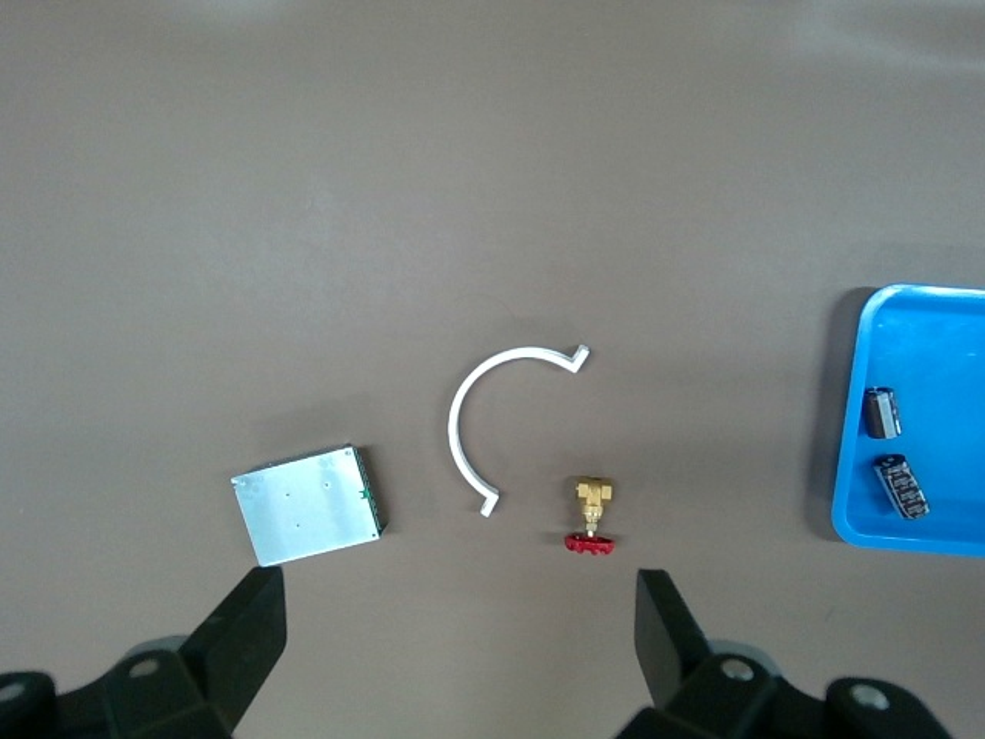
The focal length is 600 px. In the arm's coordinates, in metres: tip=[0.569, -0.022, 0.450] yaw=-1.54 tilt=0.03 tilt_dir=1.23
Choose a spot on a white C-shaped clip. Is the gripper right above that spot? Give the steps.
White C-shaped clip: at (573, 362)
Going straight down, the gripper lands at: (499, 401)
Offset right in the picture ≈ 0.073 m
Offset up in the picture ≈ 0.041 m
Picture right, in the arm's axes = (cos(yaw), sin(yaw)) = (cos(-1.54), sin(-1.54)) = (0.031, -1.000)
Picture up, in the arm's axes = (-sin(yaw), cos(yaw)) = (1.000, 0.031)
Move = offset right × picture right + offset up × picture up = 0.073 × (0.031, -1.000) + 0.041 × (1.000, 0.031) = (0.043, -0.072) m
Target = tip + move = (0.569, -0.022) + (0.043, -0.072) = (0.612, -0.094) m
Distance to move = √(0.043² + (-0.072)²) = 0.084 m
Lined up (within 0.02 m)? 0.084 ≥ 0.02, so no
